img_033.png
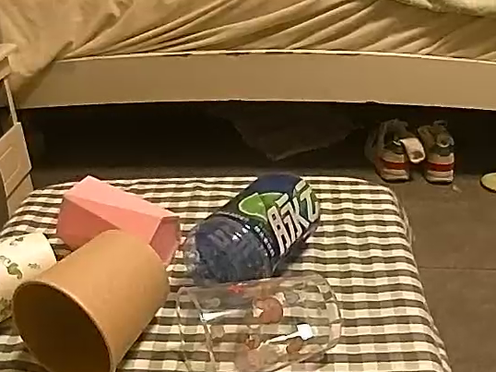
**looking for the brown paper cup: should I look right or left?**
left

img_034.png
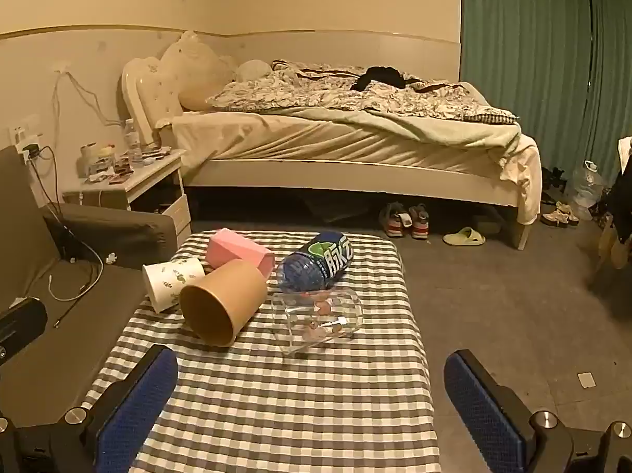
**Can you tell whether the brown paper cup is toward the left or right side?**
left

